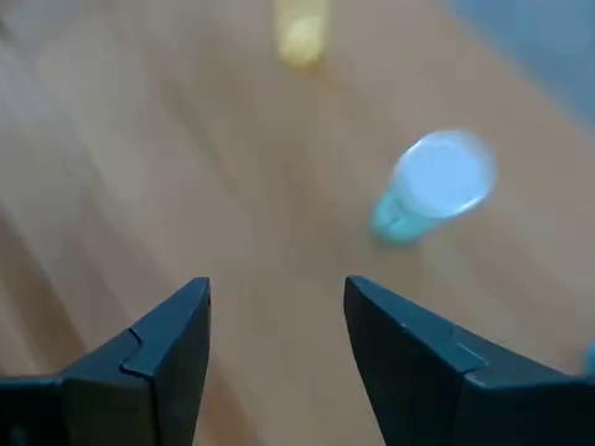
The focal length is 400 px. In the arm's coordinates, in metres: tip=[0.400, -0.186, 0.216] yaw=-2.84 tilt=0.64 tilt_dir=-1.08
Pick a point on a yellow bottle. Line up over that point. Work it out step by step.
Yellow bottle: pixel (300, 20)
Spot straight below the gripper: (292, 309)
Error right in the image ~ 0.009 m
Error up in the image ~ 0.142 m
Image right, in the arm's axes = (cos(yaw), sin(yaw)) = (cos(-2.84), sin(-2.84)) = (-0.955, -0.297)
Image up, in the arm's axes = (-sin(yaw), cos(yaw)) = (0.297, -0.955)
Move = error right * image right + error up * image up = 0.009 * (-0.955, -0.297) + 0.142 * (0.297, -0.955) = (0.034, -0.138) m
Goal = tip + move = (0.400, -0.186) + (0.034, -0.138) = (0.434, -0.324) m
Length of the move = sqrt(0.034**2 + (-0.138)**2) = 0.142 m
Lined up before moving (within 0.02 m)? 0.142 >= 0.02, so no
